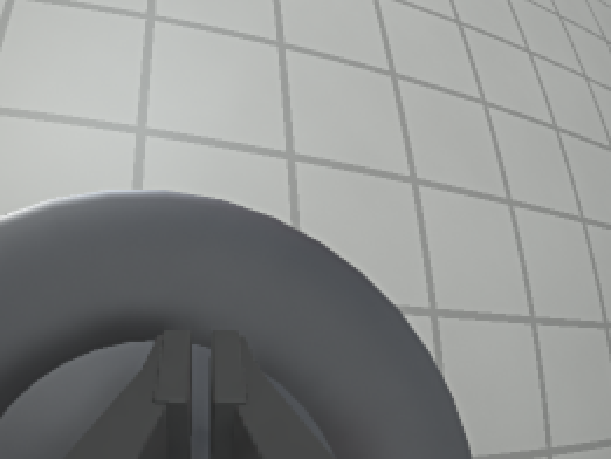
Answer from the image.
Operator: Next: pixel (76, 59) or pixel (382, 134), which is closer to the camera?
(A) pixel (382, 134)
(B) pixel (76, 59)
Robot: (B) pixel (76, 59)
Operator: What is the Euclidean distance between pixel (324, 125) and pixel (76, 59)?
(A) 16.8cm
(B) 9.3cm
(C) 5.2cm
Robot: (B) 9.3cm
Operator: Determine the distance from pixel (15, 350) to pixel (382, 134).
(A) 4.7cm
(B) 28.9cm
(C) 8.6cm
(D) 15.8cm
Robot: (D) 15.8cm
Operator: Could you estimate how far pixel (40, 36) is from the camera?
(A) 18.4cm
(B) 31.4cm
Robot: (A) 18.4cm
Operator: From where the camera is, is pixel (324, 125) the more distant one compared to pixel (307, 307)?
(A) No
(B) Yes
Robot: (B) Yes
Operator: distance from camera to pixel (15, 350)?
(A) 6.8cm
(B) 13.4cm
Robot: (B) 13.4cm
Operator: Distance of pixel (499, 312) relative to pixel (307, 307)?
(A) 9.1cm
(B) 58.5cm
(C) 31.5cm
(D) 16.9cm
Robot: (A) 9.1cm
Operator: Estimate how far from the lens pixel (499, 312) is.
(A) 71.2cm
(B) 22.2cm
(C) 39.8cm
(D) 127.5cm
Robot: (B) 22.2cm
